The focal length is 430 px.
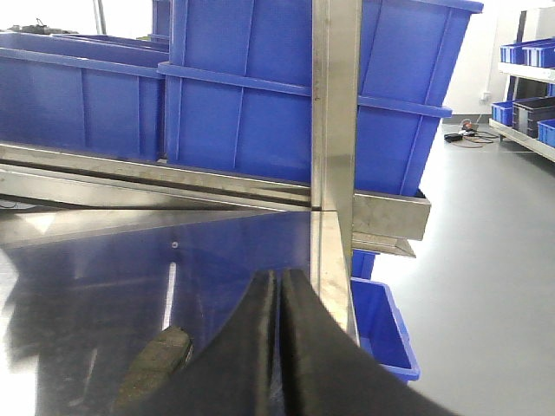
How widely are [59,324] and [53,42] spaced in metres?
0.695

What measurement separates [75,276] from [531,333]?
62.65 inches

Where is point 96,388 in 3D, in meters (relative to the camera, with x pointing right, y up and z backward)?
(-0.135, -0.145, -0.323)

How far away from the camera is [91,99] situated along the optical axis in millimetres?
742

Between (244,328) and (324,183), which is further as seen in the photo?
(324,183)

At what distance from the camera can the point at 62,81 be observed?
732 mm

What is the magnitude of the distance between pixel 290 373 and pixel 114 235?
540 millimetres

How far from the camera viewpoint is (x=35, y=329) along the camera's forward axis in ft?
1.274

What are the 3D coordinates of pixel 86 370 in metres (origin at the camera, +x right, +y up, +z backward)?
(-0.150, -0.139, -0.341)

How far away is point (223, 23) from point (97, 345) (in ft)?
1.597

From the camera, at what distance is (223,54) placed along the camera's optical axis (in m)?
0.669

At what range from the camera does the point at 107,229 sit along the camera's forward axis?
0.592m

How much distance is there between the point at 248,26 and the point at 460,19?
31.0 centimetres

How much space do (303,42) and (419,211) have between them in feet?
1.049

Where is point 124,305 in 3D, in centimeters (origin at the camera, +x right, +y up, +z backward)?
(-14.9, -10.9, -42.2)

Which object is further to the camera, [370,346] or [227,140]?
[370,346]

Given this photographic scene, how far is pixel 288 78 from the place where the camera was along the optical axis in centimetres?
67.5

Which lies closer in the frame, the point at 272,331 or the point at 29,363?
the point at 272,331

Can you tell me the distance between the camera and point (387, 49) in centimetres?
65.0

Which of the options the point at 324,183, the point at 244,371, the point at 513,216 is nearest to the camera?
the point at 244,371

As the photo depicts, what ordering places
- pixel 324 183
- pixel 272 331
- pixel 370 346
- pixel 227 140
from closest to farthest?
pixel 272 331 < pixel 324 183 < pixel 227 140 < pixel 370 346

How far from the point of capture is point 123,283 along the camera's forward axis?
1.507 ft

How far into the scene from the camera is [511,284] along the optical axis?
1815 mm
